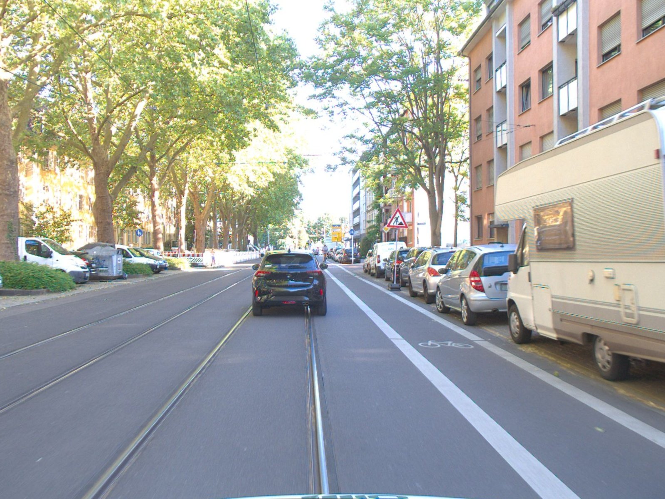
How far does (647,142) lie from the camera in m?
6.89

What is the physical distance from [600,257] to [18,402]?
6.63 metres

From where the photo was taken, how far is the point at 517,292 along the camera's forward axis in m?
11.4

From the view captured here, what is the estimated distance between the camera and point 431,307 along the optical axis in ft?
58.0

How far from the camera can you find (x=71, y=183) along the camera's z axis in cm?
6344

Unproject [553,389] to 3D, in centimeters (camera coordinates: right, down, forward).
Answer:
(248, 150, 759)

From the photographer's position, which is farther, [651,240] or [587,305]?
[587,305]

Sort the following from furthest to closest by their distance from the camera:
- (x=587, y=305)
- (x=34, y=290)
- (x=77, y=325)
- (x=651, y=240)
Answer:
(x=34, y=290) > (x=77, y=325) > (x=587, y=305) > (x=651, y=240)

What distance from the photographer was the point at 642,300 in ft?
23.6

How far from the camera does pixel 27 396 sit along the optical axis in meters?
7.09

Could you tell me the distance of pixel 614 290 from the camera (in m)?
7.76

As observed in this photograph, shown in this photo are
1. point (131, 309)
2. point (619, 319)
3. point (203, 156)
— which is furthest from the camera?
point (203, 156)

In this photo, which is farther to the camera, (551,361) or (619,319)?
(551,361)

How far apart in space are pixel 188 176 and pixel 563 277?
52736 mm

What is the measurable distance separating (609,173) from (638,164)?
609 mm

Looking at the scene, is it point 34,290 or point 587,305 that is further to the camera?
point 34,290

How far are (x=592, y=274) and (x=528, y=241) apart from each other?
8.25 feet

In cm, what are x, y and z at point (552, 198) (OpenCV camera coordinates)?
(304, -67, 932)

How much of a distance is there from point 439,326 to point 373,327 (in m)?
1.37

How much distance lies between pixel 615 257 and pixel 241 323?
8.20 m

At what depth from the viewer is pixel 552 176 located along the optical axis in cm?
930

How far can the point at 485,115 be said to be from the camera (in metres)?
39.4

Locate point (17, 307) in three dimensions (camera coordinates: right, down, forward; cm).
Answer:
(-895, 157, 1889)
